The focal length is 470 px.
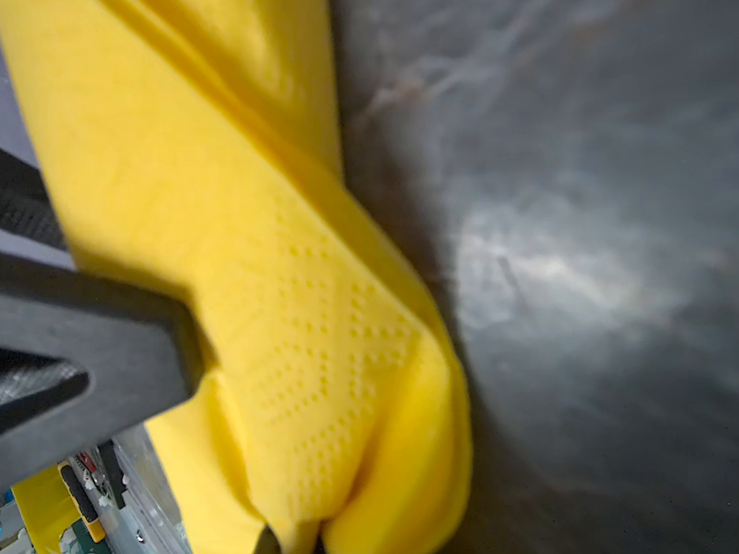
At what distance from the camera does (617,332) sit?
43 mm

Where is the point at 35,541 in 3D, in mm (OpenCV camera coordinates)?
(-476, 355, 600)

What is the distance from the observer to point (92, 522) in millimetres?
602

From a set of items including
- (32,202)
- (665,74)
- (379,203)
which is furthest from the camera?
(32,202)

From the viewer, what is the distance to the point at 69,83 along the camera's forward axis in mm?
55

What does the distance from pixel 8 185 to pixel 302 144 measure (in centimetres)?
6.5

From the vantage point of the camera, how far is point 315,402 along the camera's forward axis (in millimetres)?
60

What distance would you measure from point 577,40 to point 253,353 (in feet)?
0.151

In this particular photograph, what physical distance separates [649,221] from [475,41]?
1.9 cm

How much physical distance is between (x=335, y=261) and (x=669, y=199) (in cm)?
2.9

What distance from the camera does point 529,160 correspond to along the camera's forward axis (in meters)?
0.042

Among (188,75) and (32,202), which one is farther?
(32,202)

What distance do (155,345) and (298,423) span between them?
2.2 centimetres

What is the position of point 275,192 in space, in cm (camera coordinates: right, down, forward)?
(-1.1, -0.9, 5.1)

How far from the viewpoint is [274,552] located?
0.232ft

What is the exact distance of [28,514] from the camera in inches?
24.68

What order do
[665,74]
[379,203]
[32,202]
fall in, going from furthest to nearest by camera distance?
[32,202] > [379,203] > [665,74]

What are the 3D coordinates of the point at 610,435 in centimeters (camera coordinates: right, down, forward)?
(2.1, 1.3, 4.7)

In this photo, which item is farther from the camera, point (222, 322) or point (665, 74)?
point (222, 322)

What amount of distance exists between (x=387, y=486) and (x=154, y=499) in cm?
23.2

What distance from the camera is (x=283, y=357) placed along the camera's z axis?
0.059 metres

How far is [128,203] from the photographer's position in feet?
0.196
